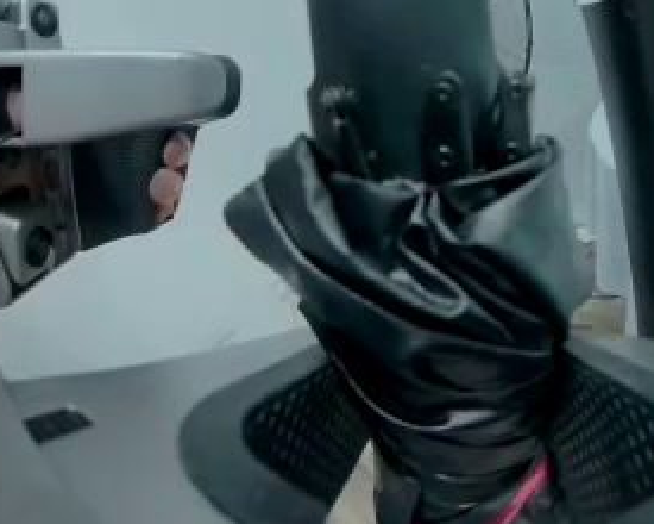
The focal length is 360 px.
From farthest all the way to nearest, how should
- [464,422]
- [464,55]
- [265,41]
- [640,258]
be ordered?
1. [265,41]
2. [640,258]
3. [464,422]
4. [464,55]

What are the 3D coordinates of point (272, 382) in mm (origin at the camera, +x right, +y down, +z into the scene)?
(-13, 27, 87)

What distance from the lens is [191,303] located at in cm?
126.6

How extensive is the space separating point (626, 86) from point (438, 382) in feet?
0.439

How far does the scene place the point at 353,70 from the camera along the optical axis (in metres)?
0.069

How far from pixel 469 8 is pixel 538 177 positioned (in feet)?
0.136

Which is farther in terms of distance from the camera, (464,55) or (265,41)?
(265,41)

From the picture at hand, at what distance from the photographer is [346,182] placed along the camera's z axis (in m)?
0.077

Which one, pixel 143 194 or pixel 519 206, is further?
pixel 143 194

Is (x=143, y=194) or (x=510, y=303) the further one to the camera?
(x=143, y=194)

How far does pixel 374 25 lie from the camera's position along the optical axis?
6.3 cm

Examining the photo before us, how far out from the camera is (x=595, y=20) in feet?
0.304

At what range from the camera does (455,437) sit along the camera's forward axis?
0.309 ft

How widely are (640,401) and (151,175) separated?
0.193 meters

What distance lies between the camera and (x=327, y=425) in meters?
0.103

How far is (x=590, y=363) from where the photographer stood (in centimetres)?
7.2

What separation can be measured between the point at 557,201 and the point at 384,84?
48 millimetres

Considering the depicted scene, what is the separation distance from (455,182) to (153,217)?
0.528 ft

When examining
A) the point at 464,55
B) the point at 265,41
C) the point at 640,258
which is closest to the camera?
the point at 464,55

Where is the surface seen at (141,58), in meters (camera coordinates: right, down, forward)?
(-0.070, -0.064, 0.115)

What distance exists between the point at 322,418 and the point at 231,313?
4.190ft

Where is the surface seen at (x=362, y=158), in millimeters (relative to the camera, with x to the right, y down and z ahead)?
(7, -22, 77)

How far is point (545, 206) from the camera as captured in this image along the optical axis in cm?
6.8
